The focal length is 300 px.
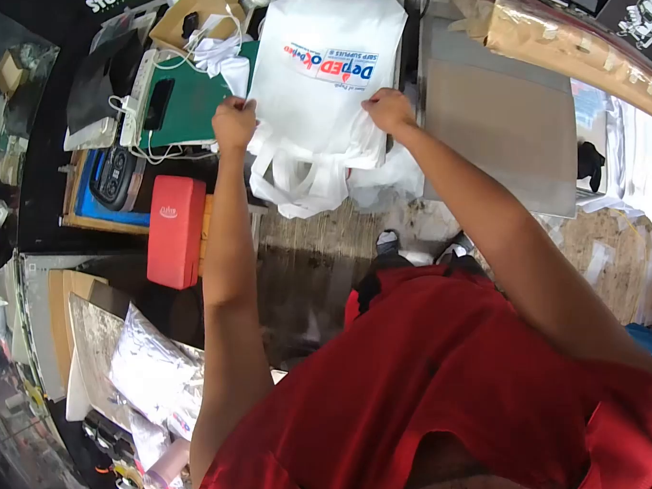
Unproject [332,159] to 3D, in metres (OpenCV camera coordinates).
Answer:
(0.012, -0.177, 0.601)

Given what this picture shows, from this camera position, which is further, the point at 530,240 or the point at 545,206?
the point at 545,206

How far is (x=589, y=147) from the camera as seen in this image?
0.55 meters

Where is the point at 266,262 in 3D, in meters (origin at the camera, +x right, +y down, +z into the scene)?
(-0.310, 0.097, 1.518)

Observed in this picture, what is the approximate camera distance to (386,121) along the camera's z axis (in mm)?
438

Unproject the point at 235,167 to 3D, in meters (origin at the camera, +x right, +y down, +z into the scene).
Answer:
(-0.143, -0.117, 0.437)

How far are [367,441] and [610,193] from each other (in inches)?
37.55

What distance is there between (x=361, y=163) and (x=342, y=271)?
3.001 ft

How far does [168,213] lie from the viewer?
971 mm

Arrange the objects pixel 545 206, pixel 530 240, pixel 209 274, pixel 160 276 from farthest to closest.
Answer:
pixel 160 276
pixel 545 206
pixel 209 274
pixel 530 240

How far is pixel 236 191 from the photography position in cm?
43.5

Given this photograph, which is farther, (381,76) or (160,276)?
(160,276)

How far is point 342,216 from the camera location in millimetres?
1440

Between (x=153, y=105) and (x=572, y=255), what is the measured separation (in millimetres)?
2096

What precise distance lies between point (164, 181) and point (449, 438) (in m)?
1.14

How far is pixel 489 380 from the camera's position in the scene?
0.18m

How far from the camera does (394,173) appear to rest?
1391mm

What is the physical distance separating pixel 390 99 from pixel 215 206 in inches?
13.07

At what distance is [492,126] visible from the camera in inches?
19.23

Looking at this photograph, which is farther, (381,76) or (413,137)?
(381,76)

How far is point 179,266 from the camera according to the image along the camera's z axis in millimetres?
944

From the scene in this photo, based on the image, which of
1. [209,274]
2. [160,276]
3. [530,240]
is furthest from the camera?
[160,276]

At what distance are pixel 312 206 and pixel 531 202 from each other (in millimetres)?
479
